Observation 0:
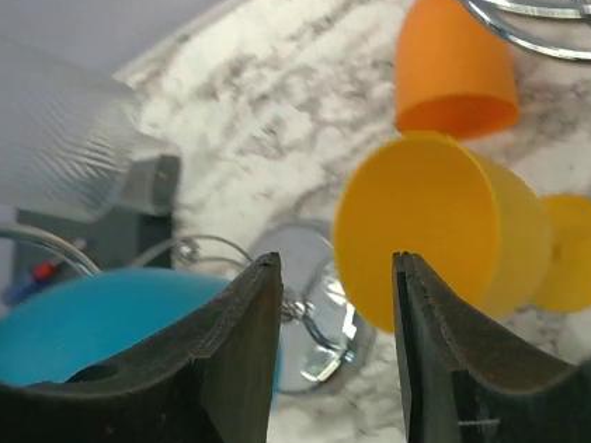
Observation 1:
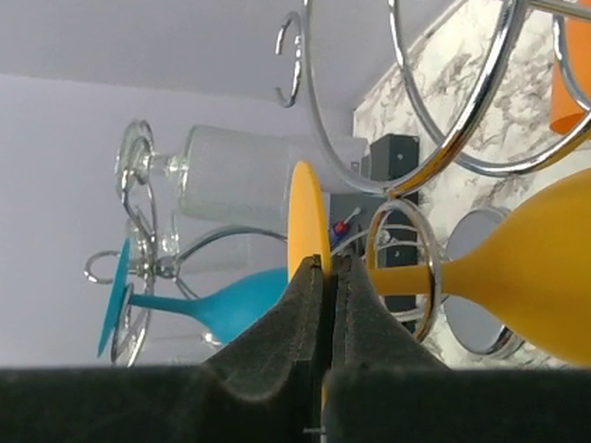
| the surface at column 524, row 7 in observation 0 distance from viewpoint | 12.2 cm |
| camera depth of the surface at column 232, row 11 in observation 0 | 60.1 cm |
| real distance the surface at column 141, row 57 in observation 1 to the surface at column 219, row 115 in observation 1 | 18.6 cm |
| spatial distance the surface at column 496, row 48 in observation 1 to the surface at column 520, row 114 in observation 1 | 41.7 cm |
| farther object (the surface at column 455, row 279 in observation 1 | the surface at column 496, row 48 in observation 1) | the surface at column 455, row 279 in observation 1 |
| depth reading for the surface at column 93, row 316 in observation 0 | 20.8 cm |
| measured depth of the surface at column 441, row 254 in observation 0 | 25.5 cm |
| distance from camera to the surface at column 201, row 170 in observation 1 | 38.4 cm |
